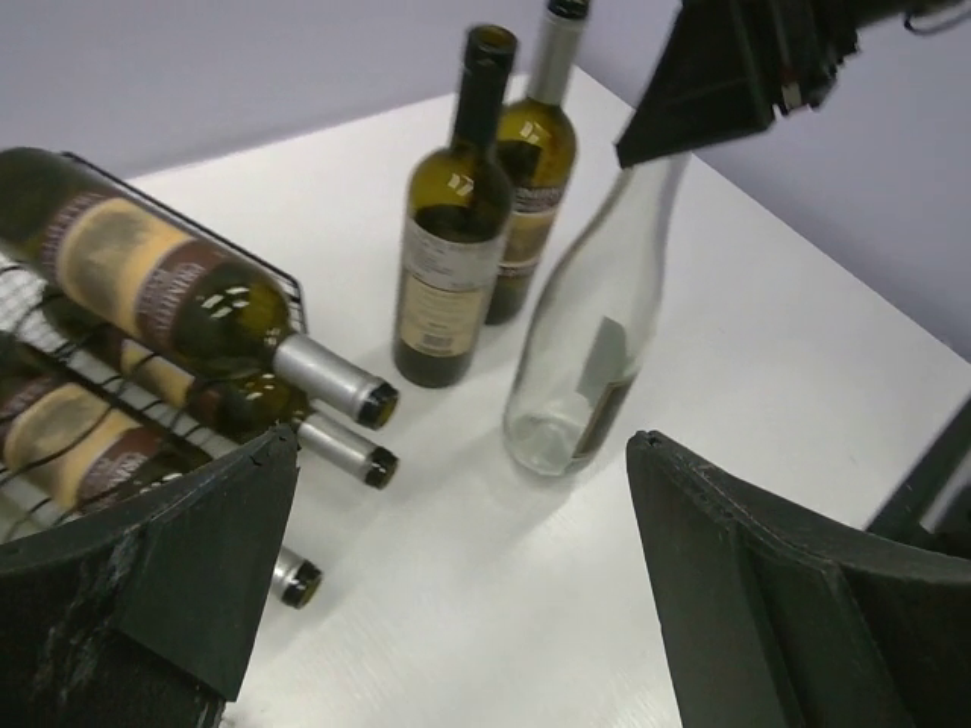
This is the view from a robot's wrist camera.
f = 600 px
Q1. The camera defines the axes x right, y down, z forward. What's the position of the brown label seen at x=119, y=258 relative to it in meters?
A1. [-0.207, -0.063, 0.330]

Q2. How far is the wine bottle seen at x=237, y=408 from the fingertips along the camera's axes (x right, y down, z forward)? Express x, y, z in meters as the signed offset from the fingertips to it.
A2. [-0.168, 0.007, 0.261]

